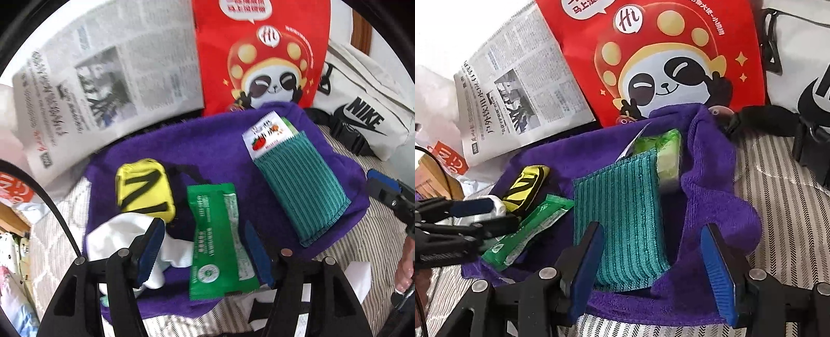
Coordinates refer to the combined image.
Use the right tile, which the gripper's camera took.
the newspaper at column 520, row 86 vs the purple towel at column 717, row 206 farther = newspaper
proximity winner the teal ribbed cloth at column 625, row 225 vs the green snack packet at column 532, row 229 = teal ribbed cloth
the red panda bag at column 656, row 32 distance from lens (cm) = 21.8
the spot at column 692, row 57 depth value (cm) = 22.2
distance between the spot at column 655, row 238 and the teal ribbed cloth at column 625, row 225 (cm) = 3.0
